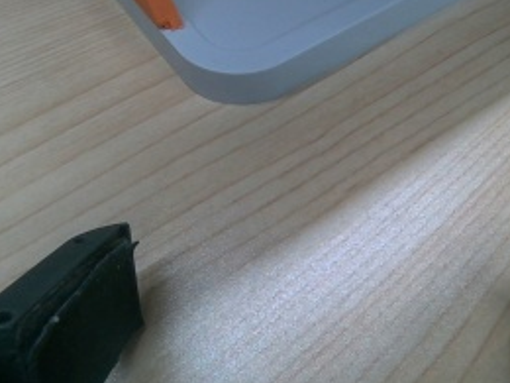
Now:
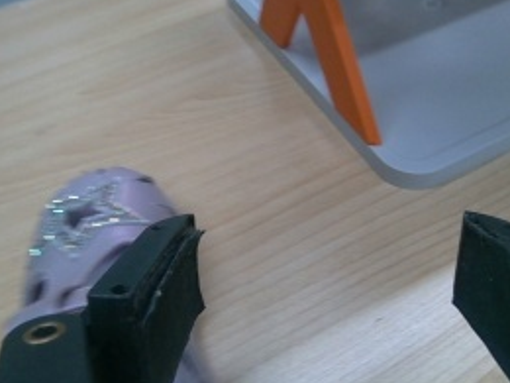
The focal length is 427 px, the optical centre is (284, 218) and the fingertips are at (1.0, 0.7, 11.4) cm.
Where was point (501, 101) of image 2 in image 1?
out of view
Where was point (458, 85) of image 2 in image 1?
out of view
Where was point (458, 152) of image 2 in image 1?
[313, 34]
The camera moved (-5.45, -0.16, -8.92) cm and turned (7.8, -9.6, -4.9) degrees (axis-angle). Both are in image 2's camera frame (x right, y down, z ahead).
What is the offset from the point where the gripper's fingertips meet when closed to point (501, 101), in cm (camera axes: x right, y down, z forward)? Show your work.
Match in image 1: out of view, so can't triangulate
Depth: about 23.7 cm
Right of the camera = (x - centre x) * depth / focal length = (501 - 284) * 23.7 / 427 = 12.0 cm
Down from the camera = (y - centre y) * depth / focal length = (101 - 218) * 23.7 / 427 = -6.5 cm
Offset = (right, down, depth) - fingertips = (12.0, -6.5, 23.7) - (1.0, 0.7, 11.4) = (11.0, -7.2, 12.3) cm
Would the fingertips close on that exact spot? no
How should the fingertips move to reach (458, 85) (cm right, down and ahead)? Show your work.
Match in image 1: out of view, so can't triangulate
Depth: about 24.9 cm
Right of the camera = (x - centre x) * depth / focal length = (458 - 284) * 24.9 / 427 = 10.1 cm
Down from the camera = (y - centre y) * depth / focal length = (85 - 218) * 24.9 / 427 = -7.8 cm
Offset = (right, down, depth) - fingertips = (10.1, -7.8, 24.9) - (1.0, 0.7, 11.4) = (9.1, -8.5, 13.5) cm
Would the fingertips close on that exact spot? no
